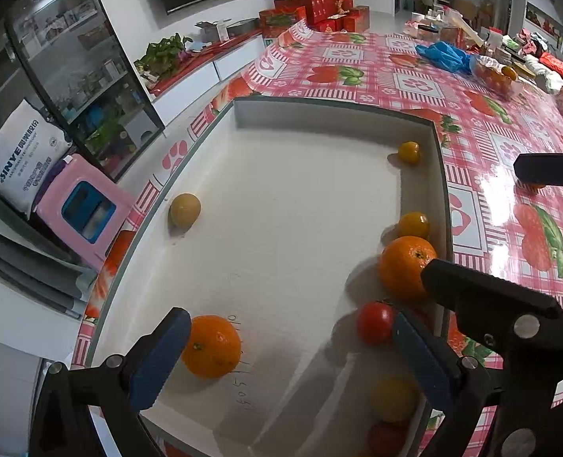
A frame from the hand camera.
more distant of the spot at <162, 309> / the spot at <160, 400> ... the spot at <162, 309>
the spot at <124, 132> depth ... 1093 mm
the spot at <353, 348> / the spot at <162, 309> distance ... 139 mm
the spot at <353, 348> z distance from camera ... 130 mm
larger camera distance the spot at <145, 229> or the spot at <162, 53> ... the spot at <162, 53>
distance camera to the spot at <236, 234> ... 187 mm
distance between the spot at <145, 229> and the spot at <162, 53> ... 1618 mm
